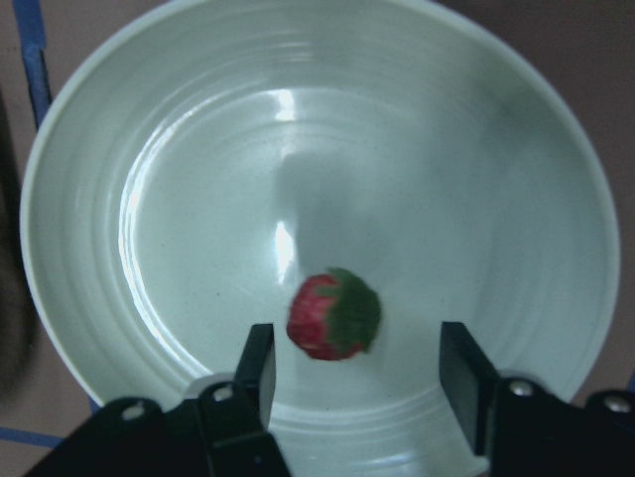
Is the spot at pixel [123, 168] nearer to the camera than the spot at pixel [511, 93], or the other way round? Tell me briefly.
Closer: the spot at pixel [511, 93]

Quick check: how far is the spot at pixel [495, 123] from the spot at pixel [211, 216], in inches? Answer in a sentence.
It comes to 3.9 inches.

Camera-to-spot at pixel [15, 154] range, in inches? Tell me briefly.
Somewhere near 6.8 inches.

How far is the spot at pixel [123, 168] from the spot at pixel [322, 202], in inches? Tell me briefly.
approx 2.7 inches

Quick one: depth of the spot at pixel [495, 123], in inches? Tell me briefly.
5.4 inches, roughly.

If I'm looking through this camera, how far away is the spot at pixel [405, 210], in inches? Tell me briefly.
Looks like 6.3 inches.

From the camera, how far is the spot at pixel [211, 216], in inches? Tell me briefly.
6.6 inches or so.

